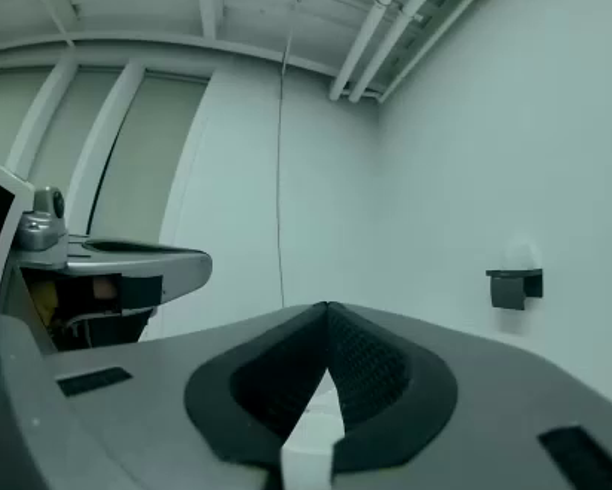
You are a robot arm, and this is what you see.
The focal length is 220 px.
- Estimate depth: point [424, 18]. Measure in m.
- Approximately 0.97 m.
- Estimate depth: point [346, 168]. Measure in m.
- Approximately 1.67 m.
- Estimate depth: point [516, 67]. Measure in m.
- Approximately 0.51 m.
